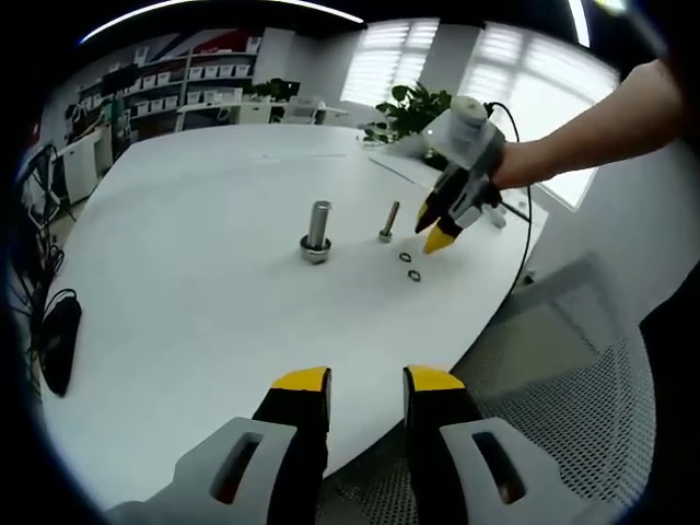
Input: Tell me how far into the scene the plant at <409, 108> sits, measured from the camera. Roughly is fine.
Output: 825 millimetres
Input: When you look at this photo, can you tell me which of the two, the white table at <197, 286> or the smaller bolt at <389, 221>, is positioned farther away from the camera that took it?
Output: The smaller bolt
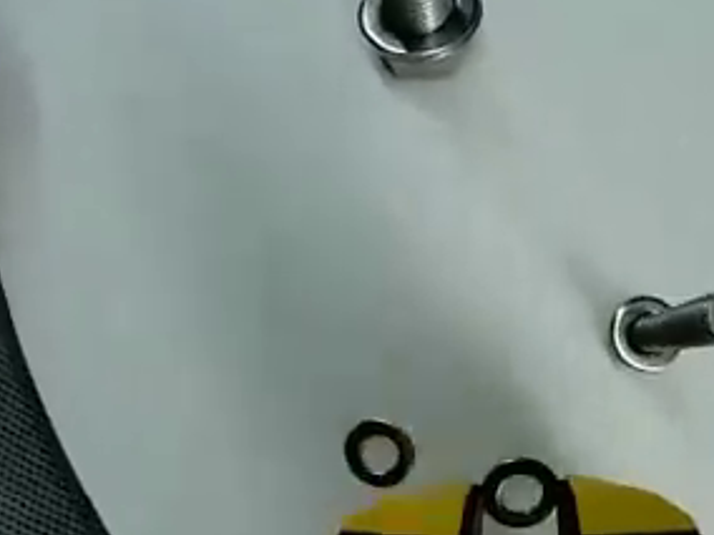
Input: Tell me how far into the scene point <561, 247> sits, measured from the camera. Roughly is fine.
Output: 140 millimetres
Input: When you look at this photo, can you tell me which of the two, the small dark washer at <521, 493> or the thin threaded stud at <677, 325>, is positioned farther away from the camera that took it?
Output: The small dark washer
